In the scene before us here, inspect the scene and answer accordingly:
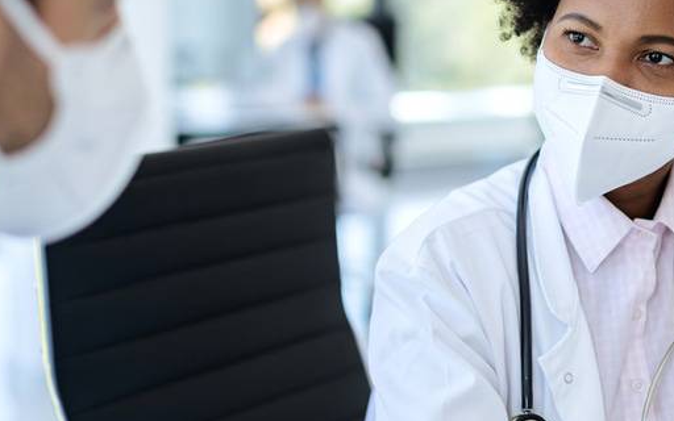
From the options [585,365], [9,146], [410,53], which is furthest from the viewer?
[410,53]

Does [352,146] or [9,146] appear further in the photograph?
[352,146]

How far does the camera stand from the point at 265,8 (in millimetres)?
7032

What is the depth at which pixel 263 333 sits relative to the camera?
1.59 metres

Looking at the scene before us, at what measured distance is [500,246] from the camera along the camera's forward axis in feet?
4.32

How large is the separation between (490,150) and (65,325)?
21.9 feet

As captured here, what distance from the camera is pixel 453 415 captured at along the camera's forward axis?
1.18 meters

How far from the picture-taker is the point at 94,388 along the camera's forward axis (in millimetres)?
1416

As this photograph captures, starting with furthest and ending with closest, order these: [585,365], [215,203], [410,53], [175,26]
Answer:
1. [410,53]
2. [175,26]
3. [215,203]
4. [585,365]

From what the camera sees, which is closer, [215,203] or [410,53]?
[215,203]

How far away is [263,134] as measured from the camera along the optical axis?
1.60m

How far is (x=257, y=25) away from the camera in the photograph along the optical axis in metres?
4.86

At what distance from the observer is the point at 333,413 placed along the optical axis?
1.66 m

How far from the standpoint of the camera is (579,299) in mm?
1317

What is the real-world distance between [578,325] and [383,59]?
4.02 metres

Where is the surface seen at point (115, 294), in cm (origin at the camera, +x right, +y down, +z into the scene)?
(-24, 9, 144)

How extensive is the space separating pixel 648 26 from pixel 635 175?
16 cm

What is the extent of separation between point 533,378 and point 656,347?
6.3 inches

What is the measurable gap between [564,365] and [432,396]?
0.15m

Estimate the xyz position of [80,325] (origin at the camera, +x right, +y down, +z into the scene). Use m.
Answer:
(-0.27, 0.12, 1.40)

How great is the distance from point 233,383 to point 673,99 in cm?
60

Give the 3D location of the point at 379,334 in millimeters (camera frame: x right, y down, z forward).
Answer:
(42, 122, 1284)

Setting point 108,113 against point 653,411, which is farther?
point 653,411
